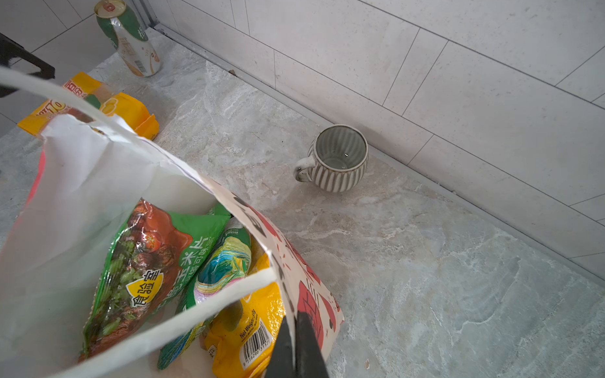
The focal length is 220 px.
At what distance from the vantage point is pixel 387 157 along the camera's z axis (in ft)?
1.478

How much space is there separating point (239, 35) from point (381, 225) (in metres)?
0.458

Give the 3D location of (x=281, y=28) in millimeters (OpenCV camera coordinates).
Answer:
(-38, -263, 402)

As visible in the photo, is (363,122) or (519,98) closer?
(519,98)

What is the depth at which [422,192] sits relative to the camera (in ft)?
1.367

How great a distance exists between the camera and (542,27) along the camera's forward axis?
234 millimetres

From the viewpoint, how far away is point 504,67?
27.1cm

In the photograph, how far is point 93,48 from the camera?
0.534 m

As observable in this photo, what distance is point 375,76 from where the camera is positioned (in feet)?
1.208

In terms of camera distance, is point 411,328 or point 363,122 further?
point 363,122

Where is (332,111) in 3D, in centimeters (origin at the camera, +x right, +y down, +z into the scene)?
(6.1, -15.1, 47.4)

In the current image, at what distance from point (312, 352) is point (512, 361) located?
0.432 metres

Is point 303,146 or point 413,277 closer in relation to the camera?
point 413,277

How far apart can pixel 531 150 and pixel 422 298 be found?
24.7cm

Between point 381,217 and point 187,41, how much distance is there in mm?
611

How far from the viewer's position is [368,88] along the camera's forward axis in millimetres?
389

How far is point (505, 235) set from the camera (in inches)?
15.37

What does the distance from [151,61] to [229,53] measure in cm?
16.5

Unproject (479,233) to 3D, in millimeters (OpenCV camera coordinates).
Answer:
(308, 74, 390)

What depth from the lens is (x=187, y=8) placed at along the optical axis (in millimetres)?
504

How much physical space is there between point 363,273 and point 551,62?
319 millimetres
